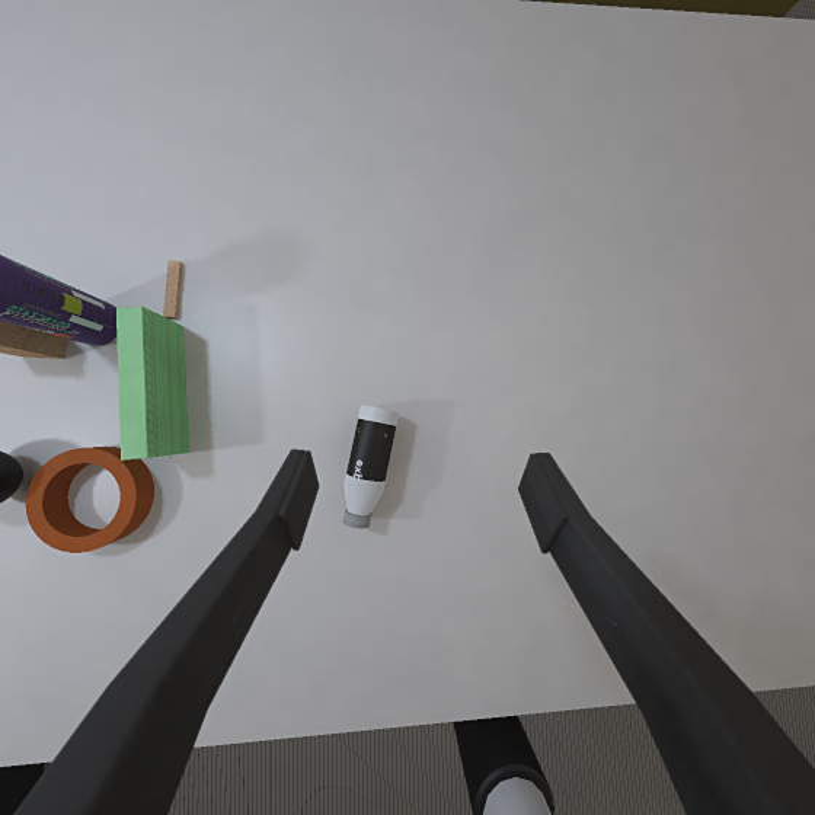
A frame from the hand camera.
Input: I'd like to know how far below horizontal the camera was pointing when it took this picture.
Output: 85°.
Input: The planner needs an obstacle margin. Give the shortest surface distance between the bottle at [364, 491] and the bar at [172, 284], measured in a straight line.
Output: 24.3 cm.
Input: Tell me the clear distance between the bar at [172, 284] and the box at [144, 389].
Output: 1.0 cm.
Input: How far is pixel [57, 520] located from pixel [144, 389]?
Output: 18.1 cm.
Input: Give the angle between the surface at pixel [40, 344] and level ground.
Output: 90°.
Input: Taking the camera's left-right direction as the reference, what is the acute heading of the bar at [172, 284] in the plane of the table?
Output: 88°.
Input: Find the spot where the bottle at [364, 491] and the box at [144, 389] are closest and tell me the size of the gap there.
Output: 18.4 cm.
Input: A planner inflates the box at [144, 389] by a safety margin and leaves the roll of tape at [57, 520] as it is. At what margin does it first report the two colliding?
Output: 2.5 cm.
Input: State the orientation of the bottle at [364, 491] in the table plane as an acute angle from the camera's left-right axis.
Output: 79°.
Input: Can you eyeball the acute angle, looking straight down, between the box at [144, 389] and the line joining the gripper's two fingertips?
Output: 84°.
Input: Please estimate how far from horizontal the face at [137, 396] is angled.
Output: 1°.
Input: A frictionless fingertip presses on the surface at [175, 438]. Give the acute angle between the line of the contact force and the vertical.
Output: 90°.
